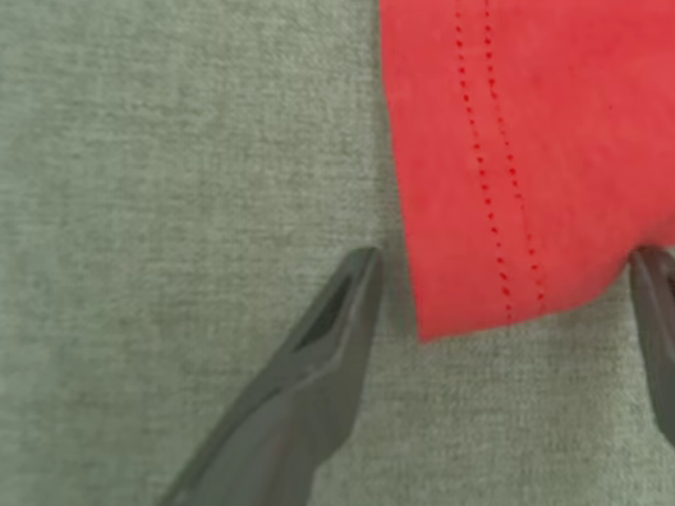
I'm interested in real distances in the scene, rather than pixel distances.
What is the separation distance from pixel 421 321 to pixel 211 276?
1.21 inches

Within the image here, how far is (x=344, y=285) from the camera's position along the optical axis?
0.093 m

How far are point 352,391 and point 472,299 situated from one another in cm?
2.2

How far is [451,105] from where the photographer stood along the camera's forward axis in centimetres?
9.7

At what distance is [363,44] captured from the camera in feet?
0.324

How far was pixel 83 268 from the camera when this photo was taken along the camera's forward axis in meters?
0.098

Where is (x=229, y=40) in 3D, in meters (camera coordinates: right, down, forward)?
(-0.016, -0.032, 0.099)

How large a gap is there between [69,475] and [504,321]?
64mm

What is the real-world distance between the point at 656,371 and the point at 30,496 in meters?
0.087

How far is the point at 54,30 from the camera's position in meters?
0.100

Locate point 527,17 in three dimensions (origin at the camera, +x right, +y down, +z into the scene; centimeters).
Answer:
(3.1, -3.9, 9.8)

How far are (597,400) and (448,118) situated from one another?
0.053 m

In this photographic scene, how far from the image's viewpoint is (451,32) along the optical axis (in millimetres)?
98

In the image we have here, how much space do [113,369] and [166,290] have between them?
0.013 meters

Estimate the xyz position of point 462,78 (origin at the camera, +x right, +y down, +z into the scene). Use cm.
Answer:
(1.9, -2.8, 9.7)

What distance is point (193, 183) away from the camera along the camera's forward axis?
97 mm

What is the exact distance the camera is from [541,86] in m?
0.096

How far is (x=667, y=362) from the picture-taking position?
7.4 cm
